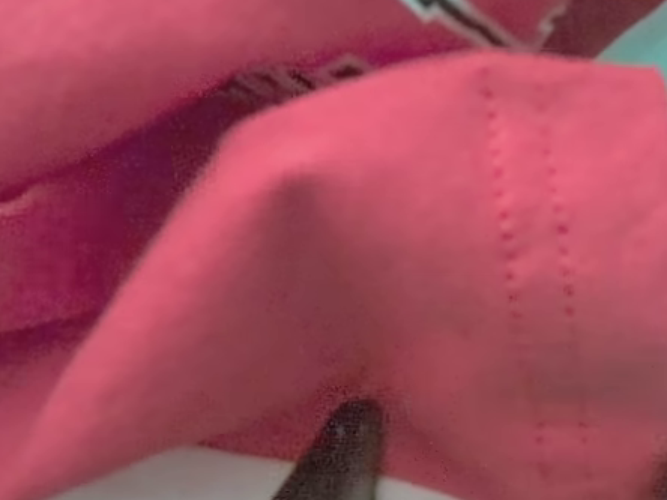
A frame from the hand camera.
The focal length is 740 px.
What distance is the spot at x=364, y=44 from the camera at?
8.5 cm
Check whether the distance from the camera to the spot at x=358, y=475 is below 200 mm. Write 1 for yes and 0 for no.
1
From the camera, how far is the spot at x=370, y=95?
8.2 cm
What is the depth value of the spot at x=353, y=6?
8.4 cm
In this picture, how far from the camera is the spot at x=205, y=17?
8.7 cm
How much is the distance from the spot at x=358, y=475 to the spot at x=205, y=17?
5.4 cm
